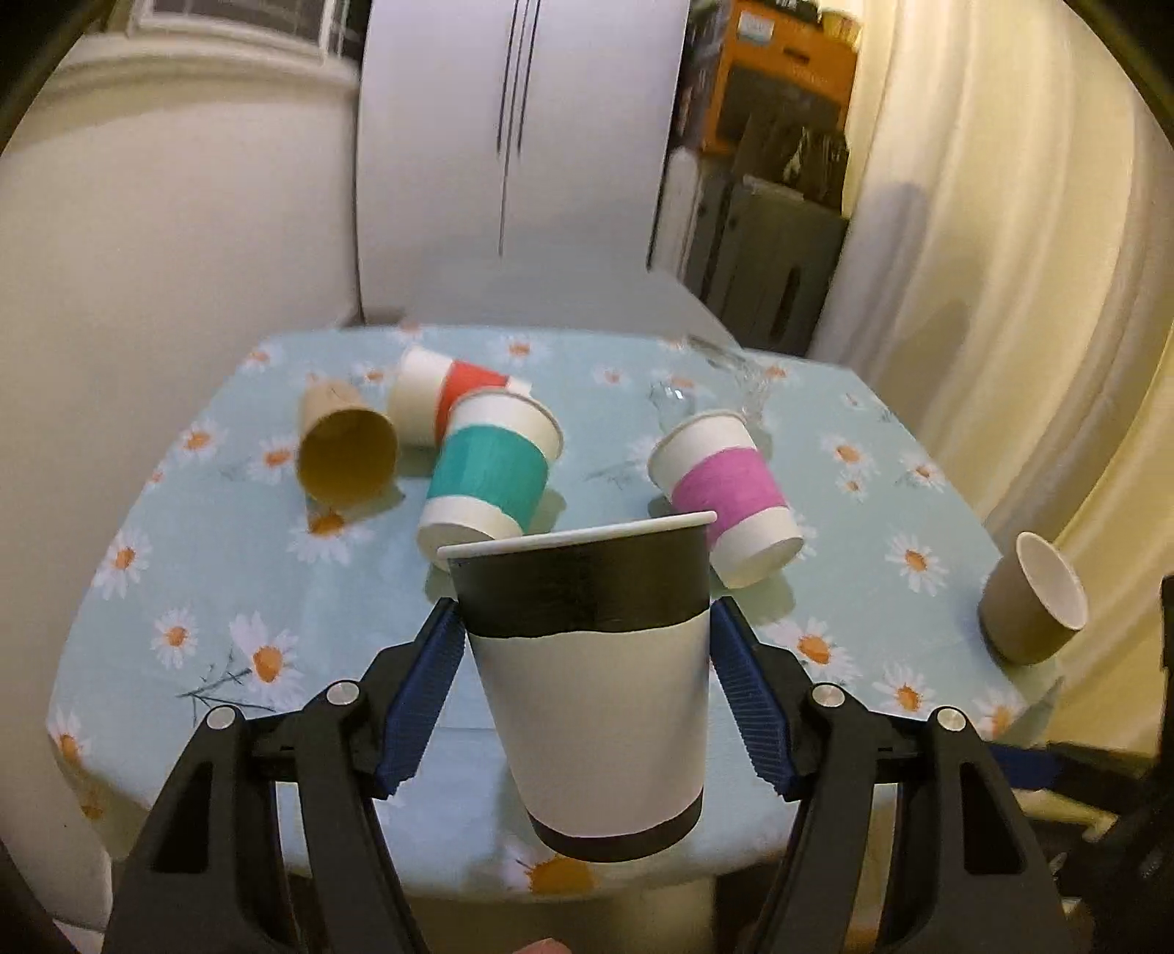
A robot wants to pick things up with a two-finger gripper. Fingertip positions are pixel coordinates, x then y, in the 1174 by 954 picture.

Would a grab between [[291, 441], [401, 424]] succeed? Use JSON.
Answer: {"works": true}

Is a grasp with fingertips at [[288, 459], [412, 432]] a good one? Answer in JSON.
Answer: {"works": true}

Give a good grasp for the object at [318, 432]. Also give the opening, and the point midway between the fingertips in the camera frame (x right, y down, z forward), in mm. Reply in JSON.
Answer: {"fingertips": [[276, 449], [392, 411]], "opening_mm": 85, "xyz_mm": [-169, -41, 264]}

